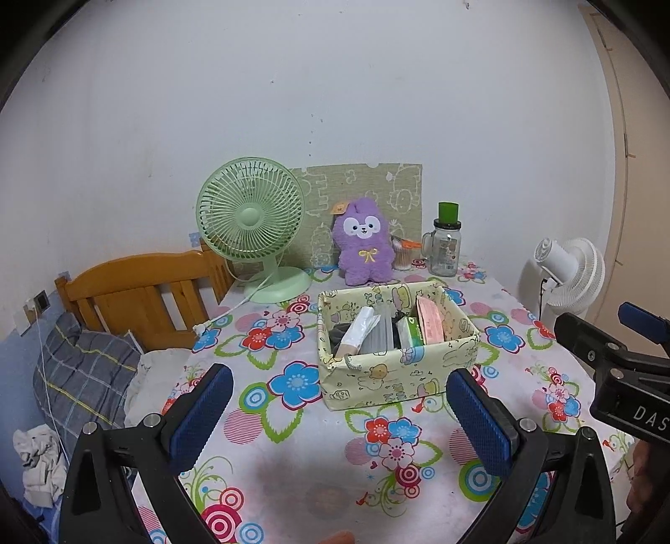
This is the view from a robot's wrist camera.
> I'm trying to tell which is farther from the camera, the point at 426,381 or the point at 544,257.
point at 544,257
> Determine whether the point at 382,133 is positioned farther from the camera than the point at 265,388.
yes
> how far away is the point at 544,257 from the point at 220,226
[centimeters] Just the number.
89.7
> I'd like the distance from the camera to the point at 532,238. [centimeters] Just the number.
74.0
